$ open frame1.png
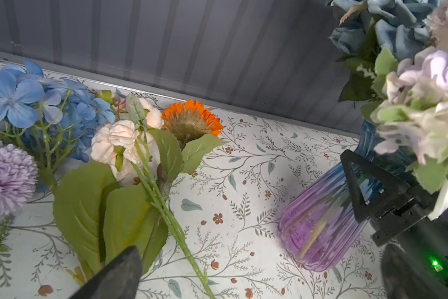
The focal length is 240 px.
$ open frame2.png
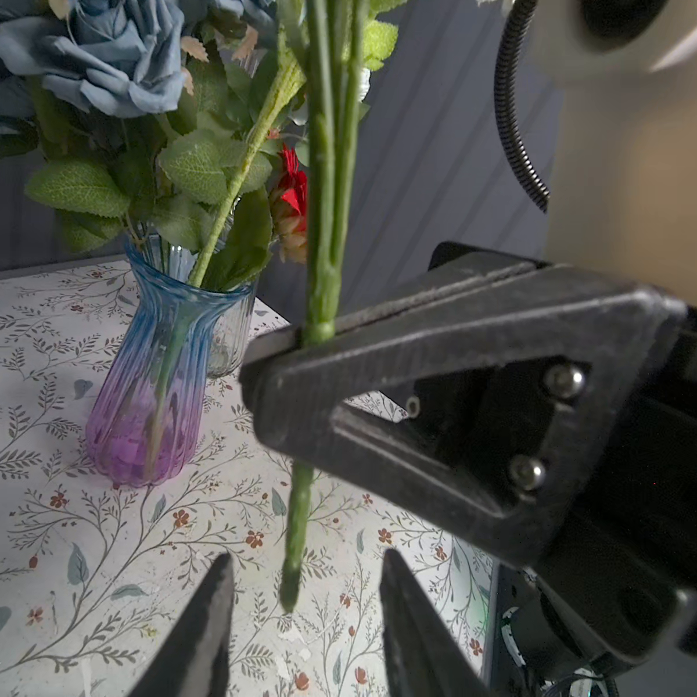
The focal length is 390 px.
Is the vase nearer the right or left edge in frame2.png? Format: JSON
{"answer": "left"}

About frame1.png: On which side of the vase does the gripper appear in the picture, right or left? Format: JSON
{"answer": "left"}

